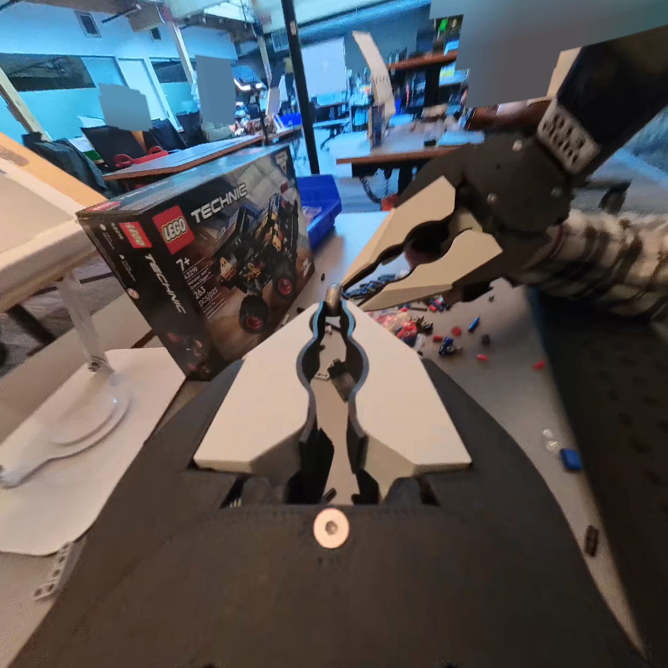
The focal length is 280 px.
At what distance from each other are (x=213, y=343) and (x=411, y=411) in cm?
25.0

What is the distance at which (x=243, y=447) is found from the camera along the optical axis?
67 mm

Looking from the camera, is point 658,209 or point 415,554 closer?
point 415,554

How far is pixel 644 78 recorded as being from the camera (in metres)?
0.11

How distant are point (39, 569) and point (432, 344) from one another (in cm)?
38.6

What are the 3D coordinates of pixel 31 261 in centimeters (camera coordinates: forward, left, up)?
(21.4, 23.1, 5.5)

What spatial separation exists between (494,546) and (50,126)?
24.928ft

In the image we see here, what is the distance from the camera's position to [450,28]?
3.32m

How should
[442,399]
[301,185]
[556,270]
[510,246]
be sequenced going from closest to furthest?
1. [442,399]
2. [510,246]
3. [556,270]
4. [301,185]

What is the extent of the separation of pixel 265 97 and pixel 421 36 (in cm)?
352.1

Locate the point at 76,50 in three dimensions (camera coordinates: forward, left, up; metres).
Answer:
(4.864, 4.465, 4.924)

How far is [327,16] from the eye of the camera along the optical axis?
15.711 ft

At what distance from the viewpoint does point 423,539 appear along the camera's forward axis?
4.8 centimetres

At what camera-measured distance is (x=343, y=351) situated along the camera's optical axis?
0.34 metres

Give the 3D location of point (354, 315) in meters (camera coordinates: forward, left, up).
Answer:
(0.119, -0.009, 0.008)

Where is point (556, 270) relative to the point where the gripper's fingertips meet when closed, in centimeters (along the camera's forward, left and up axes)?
(10.9, -20.7, 4.4)

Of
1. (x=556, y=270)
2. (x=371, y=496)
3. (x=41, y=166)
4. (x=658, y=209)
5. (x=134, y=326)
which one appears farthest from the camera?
(x=658, y=209)

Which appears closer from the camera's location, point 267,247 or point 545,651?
point 545,651

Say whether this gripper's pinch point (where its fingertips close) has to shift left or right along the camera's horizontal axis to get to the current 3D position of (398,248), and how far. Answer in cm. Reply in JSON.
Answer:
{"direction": "right", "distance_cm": 4.4}

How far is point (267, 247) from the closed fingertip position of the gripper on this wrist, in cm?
23.4

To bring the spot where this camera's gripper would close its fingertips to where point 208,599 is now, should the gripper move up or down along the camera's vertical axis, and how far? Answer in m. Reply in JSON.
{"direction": "down", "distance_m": 0.055}

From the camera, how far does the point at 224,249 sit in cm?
27.9

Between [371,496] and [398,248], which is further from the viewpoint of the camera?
[371,496]

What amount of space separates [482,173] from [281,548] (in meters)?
0.23

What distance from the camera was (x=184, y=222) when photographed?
235mm

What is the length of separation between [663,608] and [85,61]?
8.27 metres

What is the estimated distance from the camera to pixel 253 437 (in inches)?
2.71
